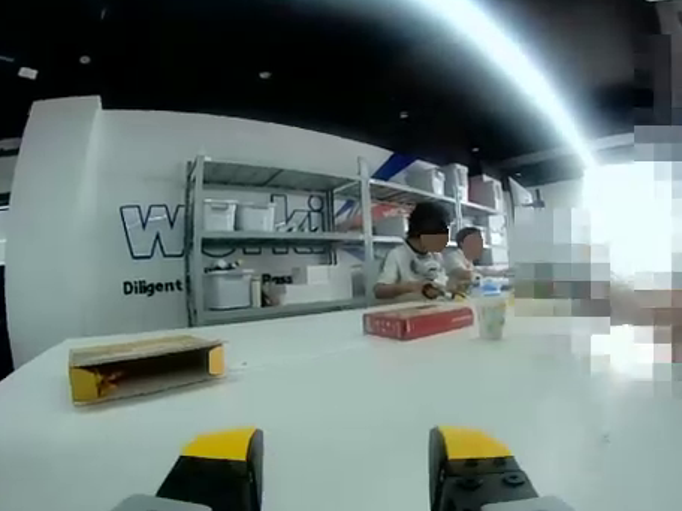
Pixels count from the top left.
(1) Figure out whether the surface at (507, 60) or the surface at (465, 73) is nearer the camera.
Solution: surface at (507, 60)
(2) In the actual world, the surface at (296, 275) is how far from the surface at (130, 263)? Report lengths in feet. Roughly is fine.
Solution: 5
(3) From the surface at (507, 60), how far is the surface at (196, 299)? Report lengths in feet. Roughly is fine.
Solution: 10
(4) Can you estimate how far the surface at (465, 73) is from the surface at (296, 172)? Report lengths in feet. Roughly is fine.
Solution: 6
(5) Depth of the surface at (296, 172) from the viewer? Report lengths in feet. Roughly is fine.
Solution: 9
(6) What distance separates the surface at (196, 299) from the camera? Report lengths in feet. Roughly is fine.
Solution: 6
